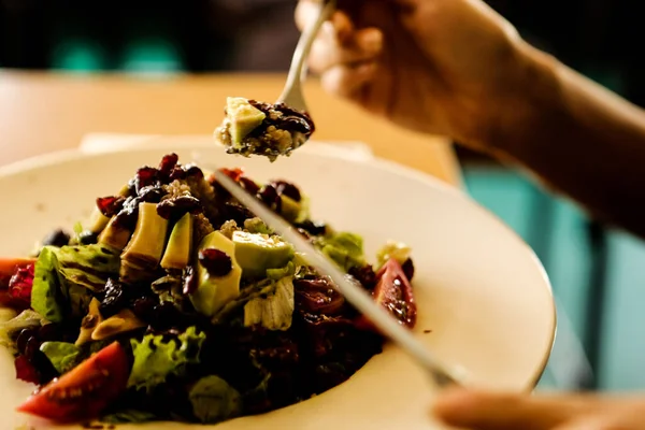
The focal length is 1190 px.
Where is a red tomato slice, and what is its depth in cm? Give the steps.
Location: (83, 388)
Edge pixels: (18, 411), (128, 361)
Apparent span = sqrt((128 - 18)^2 + (411 - 361)^2) = 121 px
Physical span: about 5.5 cm
Distance from the camera = focal length * physical span / apparent span = 1190 * 5.5 / 121 = 54.1 cm
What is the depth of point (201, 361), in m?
0.570
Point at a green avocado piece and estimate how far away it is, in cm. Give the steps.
Location: (216, 285)
Edge pixels: (210, 316), (223, 234)
Apparent span = sqrt((223 - 210)^2 + (316 - 234)^2) = 83 px
Physical span: about 4.0 cm
Distance from the camera = focal length * physical span / apparent span = 1190 * 4.0 / 83 = 57.3 cm
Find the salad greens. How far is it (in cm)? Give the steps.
Location: (162, 357)
Edge pixels: (128, 380), (204, 335)
Apparent span = sqrt((204 - 128)^2 + (380 - 335)^2) = 88 px
Physical span: about 4.1 cm
Distance from the camera = focal length * physical span / apparent span = 1190 * 4.1 / 88 = 55.4 cm
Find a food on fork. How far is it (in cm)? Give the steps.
Location: (262, 128)
Edge pixels: (219, 126), (314, 130)
Apparent span = sqrt((314 - 219)^2 + (130 - 126)^2) = 95 px
Physical span: about 4.9 cm
Distance from the camera = focal length * physical span / apparent span = 1190 * 4.9 / 95 = 61.4 cm
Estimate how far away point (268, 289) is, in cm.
58.6
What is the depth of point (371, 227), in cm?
72.7
